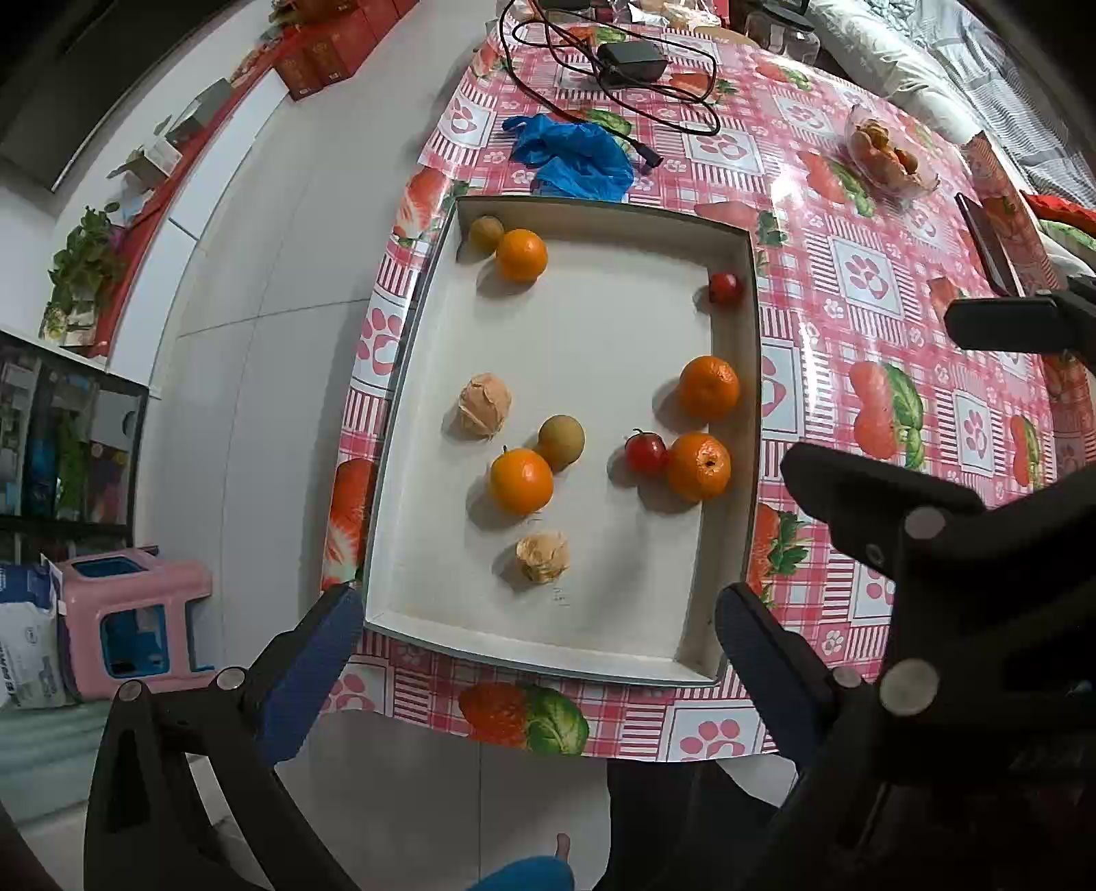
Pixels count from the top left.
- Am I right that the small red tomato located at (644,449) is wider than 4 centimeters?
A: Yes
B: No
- B
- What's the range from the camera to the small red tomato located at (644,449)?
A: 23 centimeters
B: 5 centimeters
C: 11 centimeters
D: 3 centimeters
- A
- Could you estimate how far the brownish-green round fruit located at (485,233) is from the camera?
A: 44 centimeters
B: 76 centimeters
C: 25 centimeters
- C
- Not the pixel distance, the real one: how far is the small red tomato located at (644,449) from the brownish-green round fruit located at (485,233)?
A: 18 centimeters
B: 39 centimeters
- A
